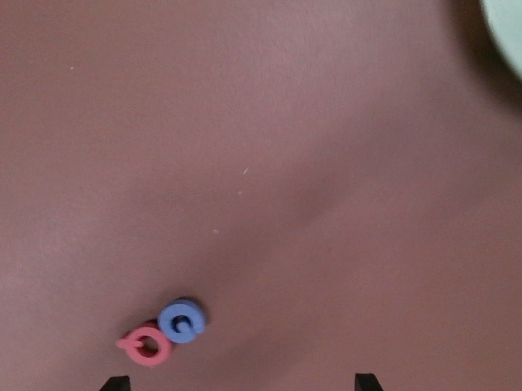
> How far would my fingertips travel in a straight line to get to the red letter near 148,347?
15.4 centimetres in a straight line.
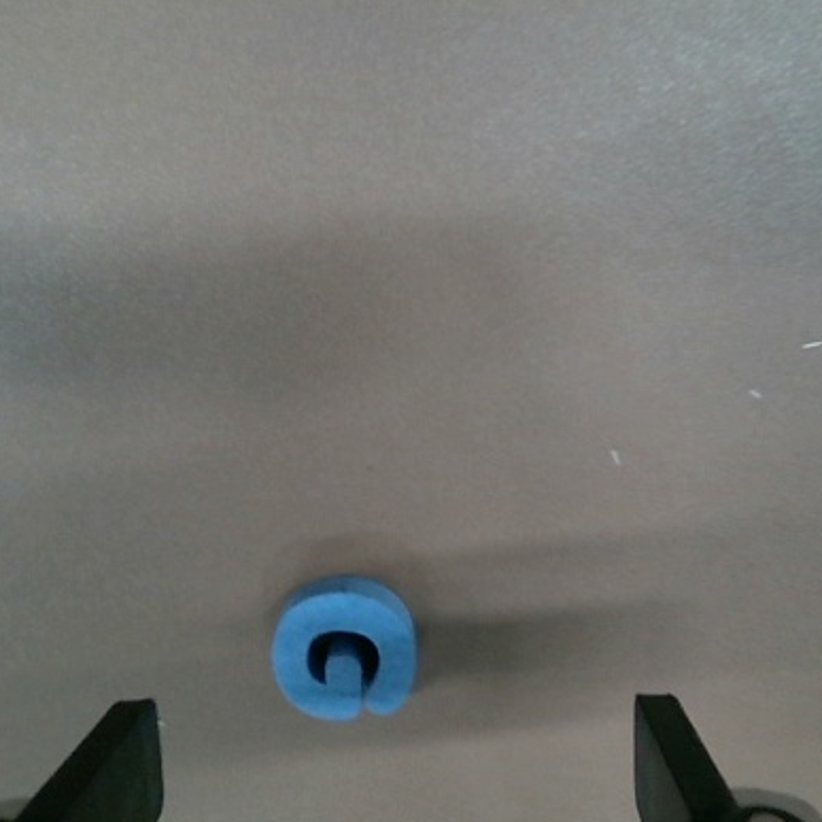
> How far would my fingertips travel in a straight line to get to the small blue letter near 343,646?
2.4 centimetres in a straight line.
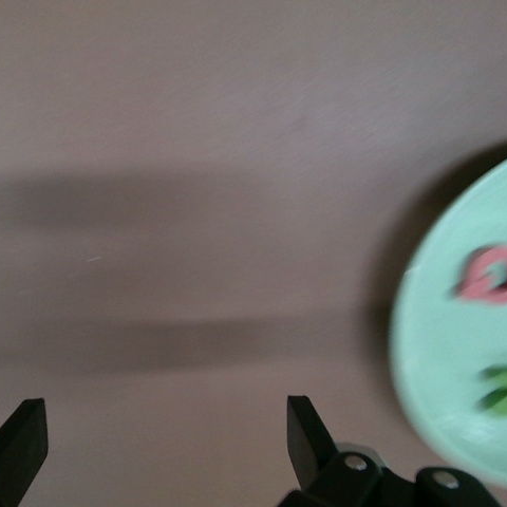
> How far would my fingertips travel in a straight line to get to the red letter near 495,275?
19.3 centimetres in a straight line.
